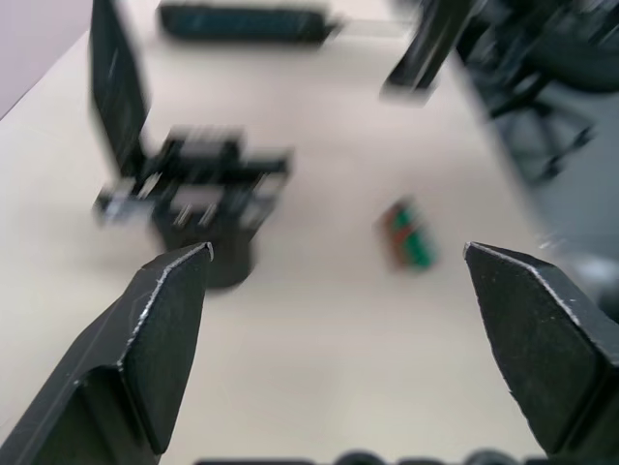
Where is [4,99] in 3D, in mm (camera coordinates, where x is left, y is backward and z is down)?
(239, -292, -104)

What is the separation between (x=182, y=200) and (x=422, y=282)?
140 mm

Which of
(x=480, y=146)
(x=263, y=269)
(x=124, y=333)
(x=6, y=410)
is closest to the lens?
(x=124, y=333)

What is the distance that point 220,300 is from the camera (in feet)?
0.657

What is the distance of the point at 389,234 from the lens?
0.240 meters

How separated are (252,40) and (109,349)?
392 mm

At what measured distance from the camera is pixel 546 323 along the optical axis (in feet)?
0.225

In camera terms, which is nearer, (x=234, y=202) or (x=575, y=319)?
(x=575, y=319)

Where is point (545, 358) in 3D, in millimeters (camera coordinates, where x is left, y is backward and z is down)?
(-44, -69, 23)

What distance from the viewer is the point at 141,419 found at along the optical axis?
63 mm

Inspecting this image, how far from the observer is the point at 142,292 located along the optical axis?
0.069m

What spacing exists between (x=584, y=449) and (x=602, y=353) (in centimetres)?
1.7

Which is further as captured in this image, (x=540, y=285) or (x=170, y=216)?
(x=170, y=216)

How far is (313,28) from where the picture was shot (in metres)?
0.390

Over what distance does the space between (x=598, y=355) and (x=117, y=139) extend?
16.0cm

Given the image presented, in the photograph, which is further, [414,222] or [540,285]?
[414,222]

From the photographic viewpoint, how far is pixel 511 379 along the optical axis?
3.12 inches

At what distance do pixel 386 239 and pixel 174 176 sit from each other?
0.133 metres

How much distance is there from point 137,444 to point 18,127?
30.0 centimetres

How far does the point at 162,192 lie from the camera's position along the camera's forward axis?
6.48 inches

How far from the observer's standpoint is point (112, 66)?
0.416 feet

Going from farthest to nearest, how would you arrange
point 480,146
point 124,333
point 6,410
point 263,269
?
1. point 480,146
2. point 263,269
3. point 6,410
4. point 124,333

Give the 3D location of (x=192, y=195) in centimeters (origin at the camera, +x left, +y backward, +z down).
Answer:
(5.1, -16.6, -1.6)
